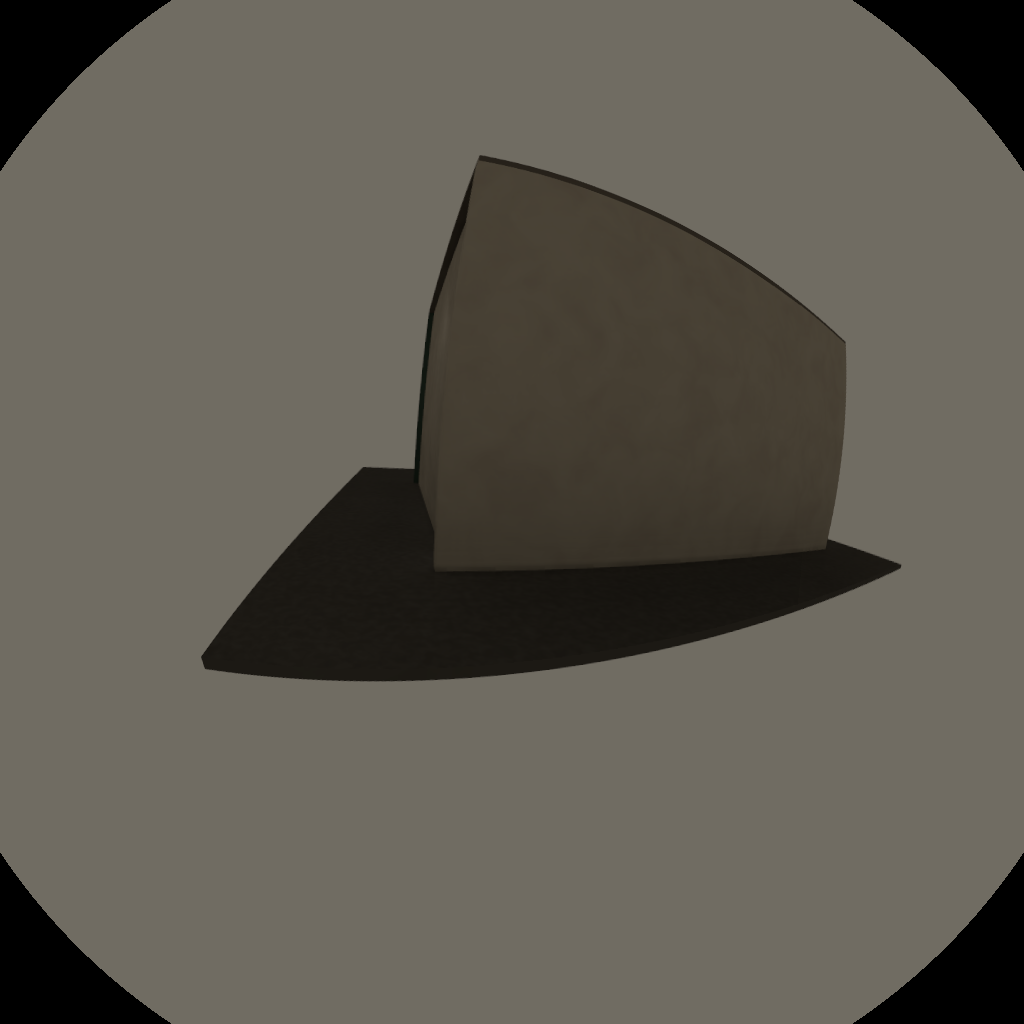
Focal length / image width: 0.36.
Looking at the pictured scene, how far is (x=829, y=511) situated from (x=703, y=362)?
2612 mm

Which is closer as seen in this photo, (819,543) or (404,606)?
(404,606)

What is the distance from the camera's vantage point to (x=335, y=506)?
10.292 ft

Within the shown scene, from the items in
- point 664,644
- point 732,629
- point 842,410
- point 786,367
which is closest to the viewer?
point 664,644

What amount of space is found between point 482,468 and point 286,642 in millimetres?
1221

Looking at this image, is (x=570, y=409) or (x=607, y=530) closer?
(x=570, y=409)

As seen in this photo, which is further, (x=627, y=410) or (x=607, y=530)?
(x=607, y=530)

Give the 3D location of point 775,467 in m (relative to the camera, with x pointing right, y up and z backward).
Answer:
(2.219, 0.375, -2.562)

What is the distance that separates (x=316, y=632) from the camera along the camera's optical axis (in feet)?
3.83

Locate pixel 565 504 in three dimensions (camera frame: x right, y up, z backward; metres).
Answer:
(0.297, 0.042, -2.044)

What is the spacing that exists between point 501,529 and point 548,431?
0.58 m

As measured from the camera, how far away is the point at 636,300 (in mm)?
1897

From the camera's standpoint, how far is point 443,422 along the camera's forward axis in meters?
1.76

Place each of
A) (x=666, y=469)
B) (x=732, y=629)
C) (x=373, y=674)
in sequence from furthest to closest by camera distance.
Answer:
(x=666, y=469)
(x=732, y=629)
(x=373, y=674)

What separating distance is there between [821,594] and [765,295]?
7.792 feet

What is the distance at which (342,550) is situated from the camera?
6.711 feet

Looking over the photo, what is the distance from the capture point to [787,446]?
2571 mm

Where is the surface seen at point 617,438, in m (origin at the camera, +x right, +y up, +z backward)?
(0.608, 0.424, -2.051)

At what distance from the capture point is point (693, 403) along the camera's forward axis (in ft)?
7.10

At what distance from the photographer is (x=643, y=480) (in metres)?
2.17

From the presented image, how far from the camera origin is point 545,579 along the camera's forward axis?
6.392ft

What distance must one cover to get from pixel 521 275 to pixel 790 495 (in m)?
2.90

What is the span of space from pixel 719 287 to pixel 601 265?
103.3 centimetres
